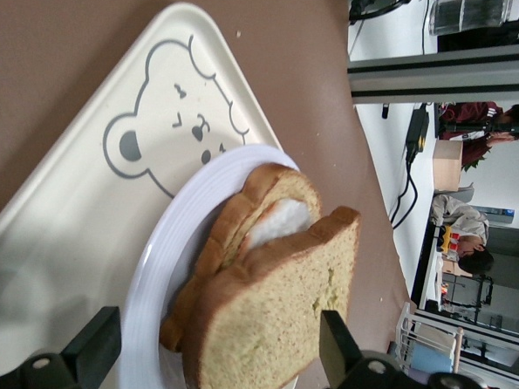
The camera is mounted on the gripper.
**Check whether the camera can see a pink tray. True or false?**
false

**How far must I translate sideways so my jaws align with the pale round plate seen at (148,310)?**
left: 3.7cm

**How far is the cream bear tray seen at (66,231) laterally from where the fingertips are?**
left: 7.5cm

